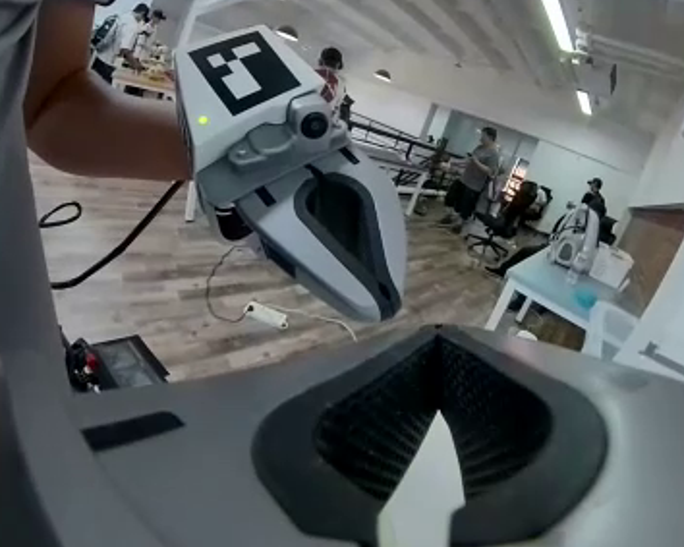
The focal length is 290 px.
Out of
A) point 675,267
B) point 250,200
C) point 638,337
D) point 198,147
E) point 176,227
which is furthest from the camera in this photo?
point 176,227

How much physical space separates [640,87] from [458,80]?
10.114ft

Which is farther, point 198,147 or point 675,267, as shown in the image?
point 675,267

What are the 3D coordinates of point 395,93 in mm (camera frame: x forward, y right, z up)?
(4674, 824, 3270)

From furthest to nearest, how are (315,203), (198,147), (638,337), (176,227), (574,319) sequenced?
(176,227) > (574,319) > (638,337) > (315,203) > (198,147)

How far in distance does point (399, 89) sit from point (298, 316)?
4.717 meters

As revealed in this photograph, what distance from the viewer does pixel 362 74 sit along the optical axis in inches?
196.83

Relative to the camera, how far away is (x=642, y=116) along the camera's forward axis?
2359 mm

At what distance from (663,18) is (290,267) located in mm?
3322

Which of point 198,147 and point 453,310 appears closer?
point 198,147

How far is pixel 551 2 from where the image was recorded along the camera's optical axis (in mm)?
1264

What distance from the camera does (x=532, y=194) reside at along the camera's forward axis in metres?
3.261

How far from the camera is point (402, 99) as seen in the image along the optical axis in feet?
15.113

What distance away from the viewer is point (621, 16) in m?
1.154

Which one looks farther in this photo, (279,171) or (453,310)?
(453,310)

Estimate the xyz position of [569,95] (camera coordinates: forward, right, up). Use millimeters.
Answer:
(3077, 3482, 2718)

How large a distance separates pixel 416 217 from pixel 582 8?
3264mm

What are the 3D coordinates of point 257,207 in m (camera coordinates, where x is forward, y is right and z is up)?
(0.163, -0.047, 0.034)

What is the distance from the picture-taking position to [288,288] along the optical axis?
1939 millimetres

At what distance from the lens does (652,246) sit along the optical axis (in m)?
1.471

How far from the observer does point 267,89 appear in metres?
0.155

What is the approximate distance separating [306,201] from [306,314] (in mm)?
1656

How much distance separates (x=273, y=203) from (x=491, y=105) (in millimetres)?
5352
